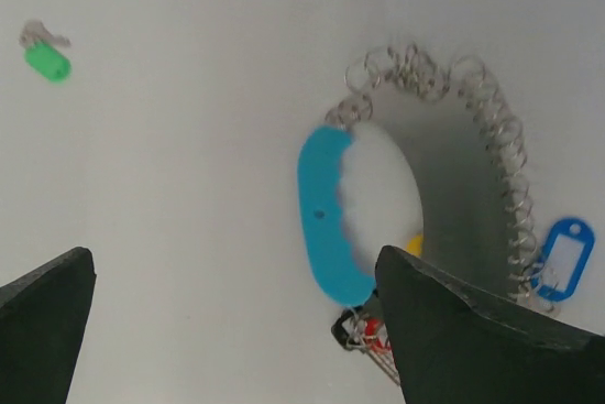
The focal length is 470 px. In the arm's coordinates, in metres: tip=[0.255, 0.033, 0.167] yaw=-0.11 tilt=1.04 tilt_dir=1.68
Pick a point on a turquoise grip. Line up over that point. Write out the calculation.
Turquoise grip: at (343, 282)
Going straight down, the gripper lands at: (318, 254)
Error right in the image: about 0.016 m
Error up in the image: about -0.016 m
Image right, in the arm's axes = (cos(yaw), sin(yaw)) = (cos(-0.11), sin(-0.11)) = (0.994, -0.110)
Image up, in the arm's axes = (-sin(yaw), cos(yaw)) = (0.110, 0.994)
Move = error right * image right + error up * image up = 0.016 * (0.994, -0.110) + (-0.016) * (0.110, 0.994) = (0.014, -0.018) m
Goal = tip + move = (0.255, 0.033) + (0.014, -0.018) = (0.269, 0.015) m
Distance to move = sqrt(0.014^2 + (-0.018)^2) = 0.023 m
Lined up before moving (within 0.02 m)? 0.023 >= 0.02, so no
